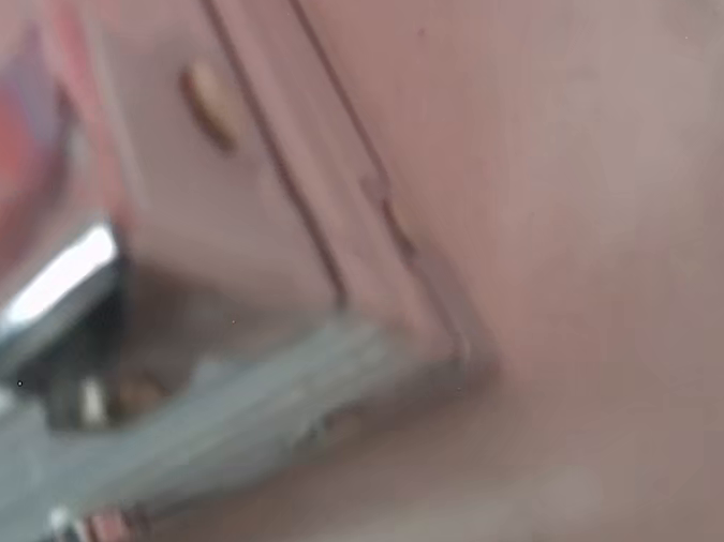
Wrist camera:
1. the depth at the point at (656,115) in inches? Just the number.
3.5
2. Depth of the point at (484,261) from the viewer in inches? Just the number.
3.6
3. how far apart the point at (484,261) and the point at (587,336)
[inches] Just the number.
0.5
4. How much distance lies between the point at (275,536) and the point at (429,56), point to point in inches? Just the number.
2.4
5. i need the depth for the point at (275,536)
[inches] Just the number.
3.8
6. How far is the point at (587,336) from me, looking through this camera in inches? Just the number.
3.4
